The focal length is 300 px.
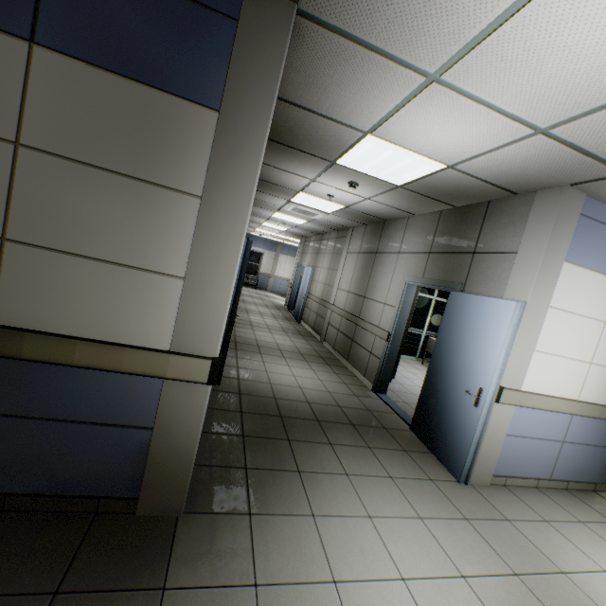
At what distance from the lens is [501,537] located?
2.65 meters

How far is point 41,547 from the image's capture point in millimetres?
1673

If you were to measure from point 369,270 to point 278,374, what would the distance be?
10.3 feet

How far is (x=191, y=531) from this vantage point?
6.51 feet

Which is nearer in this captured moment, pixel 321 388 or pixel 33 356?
pixel 33 356

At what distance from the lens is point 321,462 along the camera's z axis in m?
3.07

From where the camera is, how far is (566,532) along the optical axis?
9.62 ft

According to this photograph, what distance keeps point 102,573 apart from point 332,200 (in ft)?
18.7

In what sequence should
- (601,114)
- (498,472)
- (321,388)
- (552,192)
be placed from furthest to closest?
(321,388)
(498,472)
(552,192)
(601,114)

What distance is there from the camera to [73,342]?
5.67 ft

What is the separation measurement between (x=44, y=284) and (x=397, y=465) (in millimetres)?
3554

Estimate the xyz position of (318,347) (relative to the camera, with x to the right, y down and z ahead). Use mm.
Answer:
(407, 1173, 7902)

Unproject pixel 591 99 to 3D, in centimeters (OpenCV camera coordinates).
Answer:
(180, -127, 189)

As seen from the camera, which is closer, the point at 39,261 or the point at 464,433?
the point at 39,261

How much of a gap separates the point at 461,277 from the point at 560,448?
92.2 inches

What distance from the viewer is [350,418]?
422cm

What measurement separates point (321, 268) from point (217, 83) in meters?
8.47

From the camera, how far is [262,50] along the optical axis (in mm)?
1749

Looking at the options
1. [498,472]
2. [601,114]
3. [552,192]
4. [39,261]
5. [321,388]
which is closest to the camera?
[39,261]

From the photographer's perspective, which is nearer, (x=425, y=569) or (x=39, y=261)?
(x=39, y=261)

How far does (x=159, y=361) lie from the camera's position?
1860 millimetres

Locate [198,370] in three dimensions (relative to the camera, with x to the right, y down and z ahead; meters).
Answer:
(-0.67, 0.43, 1.93)

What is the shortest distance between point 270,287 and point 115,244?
1840 centimetres
